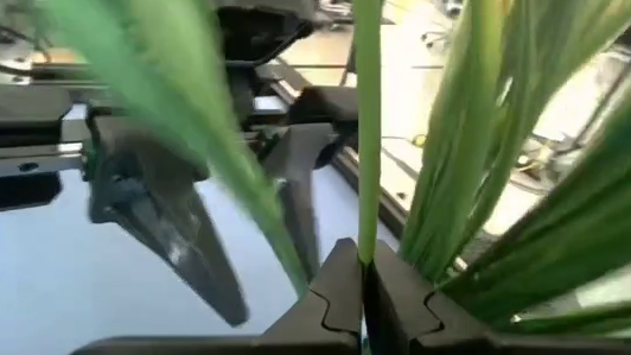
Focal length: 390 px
The point at column 330, row 126 sits 206 mm from the camera.
The point at column 145, row 289 has a depth from the camera of 275 mm.
When the point at column 12, row 213 and the point at column 112, row 319 are compared by distance to the camera, the closer is the point at column 112, row 319.
In terms of distance to the camera, between the point at column 127, row 153 and the point at column 48, row 347 the larger belongs to the point at column 48, row 347.
Measured from the camera, the point at column 1, row 350 is 222 mm away.
